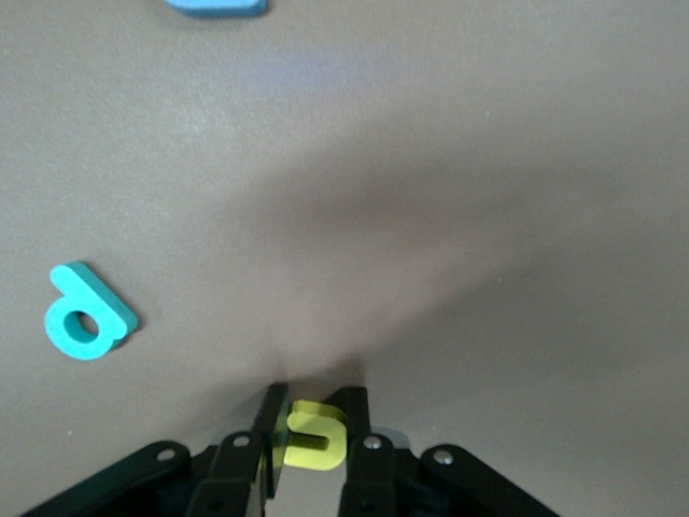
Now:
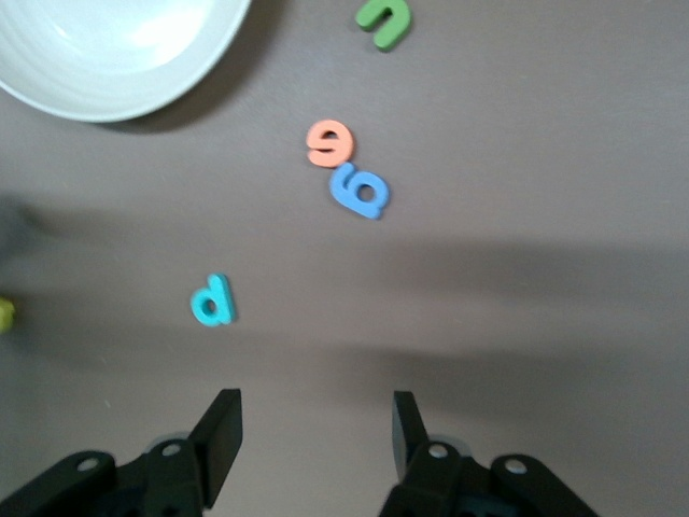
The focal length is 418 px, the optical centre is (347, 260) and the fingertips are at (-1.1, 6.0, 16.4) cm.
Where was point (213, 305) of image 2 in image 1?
[88, 319]
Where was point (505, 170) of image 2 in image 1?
out of view
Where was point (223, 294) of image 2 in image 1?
[94, 292]
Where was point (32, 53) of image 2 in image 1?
out of view
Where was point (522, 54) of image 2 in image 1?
out of view
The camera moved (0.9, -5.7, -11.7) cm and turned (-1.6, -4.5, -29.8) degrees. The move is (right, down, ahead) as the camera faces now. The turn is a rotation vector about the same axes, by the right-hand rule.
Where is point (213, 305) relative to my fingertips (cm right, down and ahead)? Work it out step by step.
In image 1: (88, 319)
Lens distortion: small
With the camera's turn undone = (88, 319) rotated by (1.6, 4.5, 29.8) degrees = (138, 183)
Disparity in y = 183 - 305 = -122 px
Pixels from centre = 183 - 260 = -77 px
Depth = (focal length * move down - pixels from centre * move ahead) / disparity = (418 * (-5.7) - (-77) * (-11.7)) / (-122) = (-2382.6 - 900.9) / (-122) = -3283.5 / (-122) = 26.9 cm
Right of the camera = (x - centre x) * depth / focal length = (213 - 347) * 26.9 / 418 = -8.6 cm
Down from the camera = (y - centre y) * depth / focal length = (305 - 260) * 26.9 / 418 = 2.9 cm
Offset = (right, down, depth) - fingertips = (-8.6, 2.9, 26.9) - (-1.1, 6.0, 16.4) = (-7.5, -3.1, 10.5) cm
Would the fingertips close on that exact spot? no
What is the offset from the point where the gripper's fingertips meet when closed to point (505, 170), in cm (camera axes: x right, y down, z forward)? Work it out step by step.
In image 1: out of view, so can't triangulate
Estimated depth: about 23.2 cm
Right of the camera = (x - centre x) * depth / focal length = (505 - 347) * 23.2 / 418 = 8.8 cm
Down from the camera = (y - centre y) * depth / focal length = (170 - 260) * 23.2 / 418 = -5.0 cm
Offset = (right, down, depth) - fingertips = (8.8, -5.0, 23.2) - (-1.1, 6.0, 16.4) = (9.9, -11.0, 6.8) cm
Would the fingertips close on that exact spot? no
